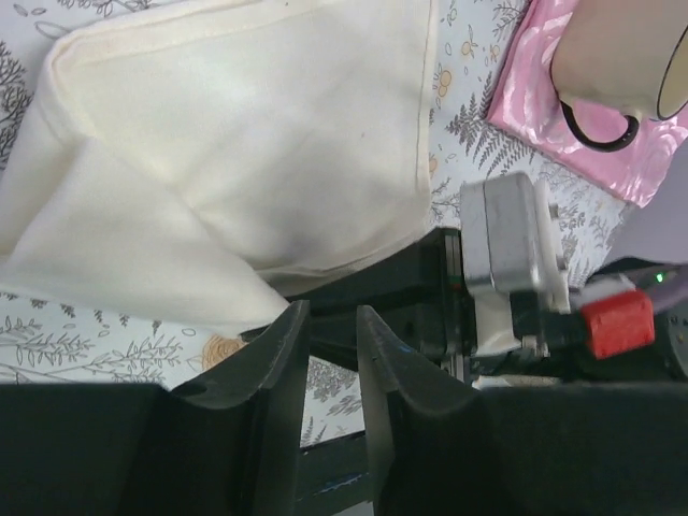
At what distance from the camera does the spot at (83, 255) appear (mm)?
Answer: 164 millimetres
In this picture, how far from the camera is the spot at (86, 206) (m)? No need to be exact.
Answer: 0.16 metres
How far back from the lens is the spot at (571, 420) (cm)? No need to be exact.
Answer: 3 centimetres
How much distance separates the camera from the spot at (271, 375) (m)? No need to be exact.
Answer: 0.08 metres
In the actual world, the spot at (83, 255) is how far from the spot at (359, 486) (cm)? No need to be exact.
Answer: 45 centimetres
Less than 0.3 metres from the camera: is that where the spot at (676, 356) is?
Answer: yes
